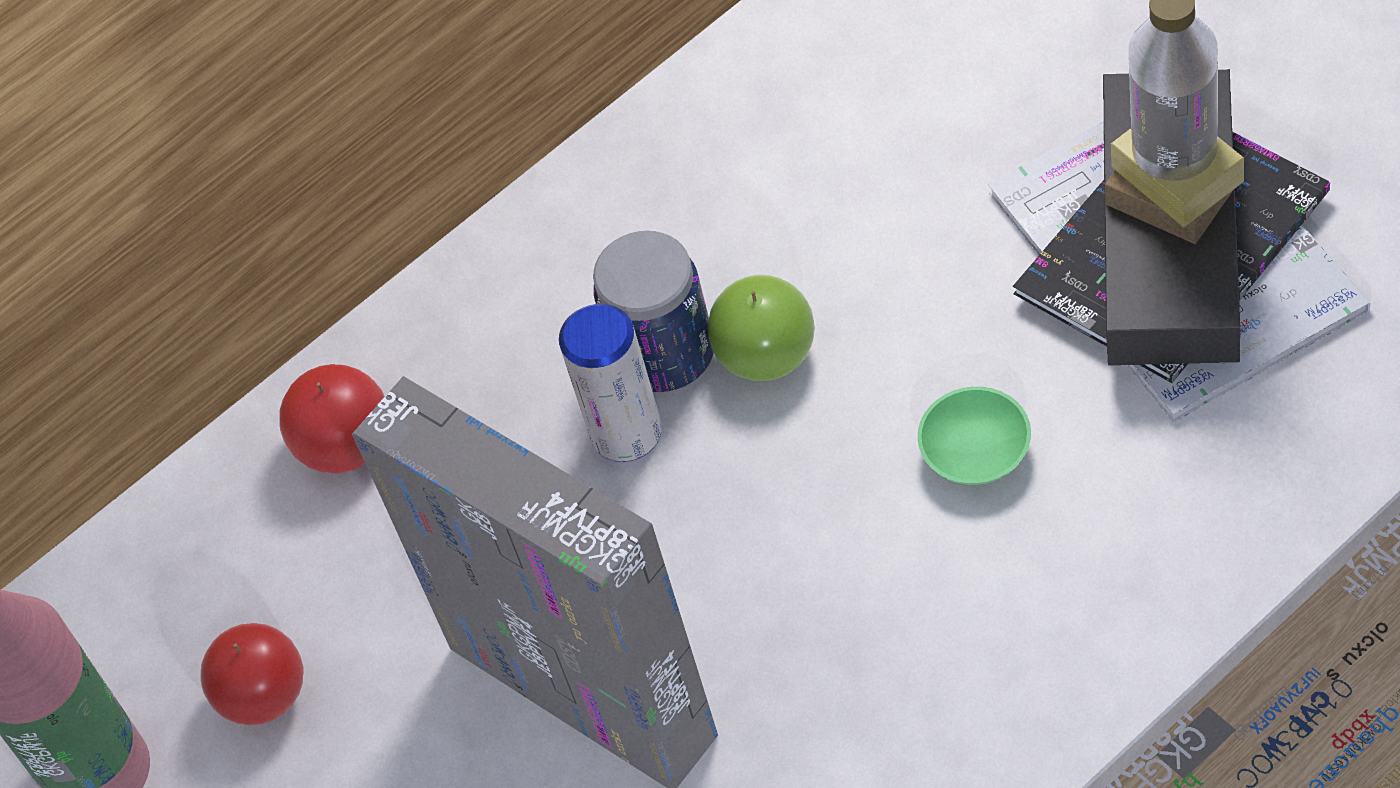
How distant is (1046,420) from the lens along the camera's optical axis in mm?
2136

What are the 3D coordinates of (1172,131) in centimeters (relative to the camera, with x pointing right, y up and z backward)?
(32.2, 17.9, -203.6)

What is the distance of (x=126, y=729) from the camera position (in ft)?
6.71

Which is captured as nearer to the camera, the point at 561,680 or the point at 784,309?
the point at 561,680

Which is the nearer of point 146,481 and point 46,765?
point 46,765

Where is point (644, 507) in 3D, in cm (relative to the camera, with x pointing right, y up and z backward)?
(-4.0, -8.1, -214.6)

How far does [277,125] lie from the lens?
2610mm

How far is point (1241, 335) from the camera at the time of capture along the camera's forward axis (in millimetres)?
2137

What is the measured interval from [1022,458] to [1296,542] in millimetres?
197

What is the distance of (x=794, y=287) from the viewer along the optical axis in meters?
2.16

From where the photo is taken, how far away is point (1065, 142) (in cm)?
225.1

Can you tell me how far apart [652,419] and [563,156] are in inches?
11.13

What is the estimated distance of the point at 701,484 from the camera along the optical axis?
7.051ft

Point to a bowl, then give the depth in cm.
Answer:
[974, 435], 213.4 cm

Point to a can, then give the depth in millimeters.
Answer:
(610, 382), 2077 millimeters

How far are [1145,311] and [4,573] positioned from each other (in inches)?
45.49

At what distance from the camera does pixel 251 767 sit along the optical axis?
2.08m

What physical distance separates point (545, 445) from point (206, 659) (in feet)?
0.97
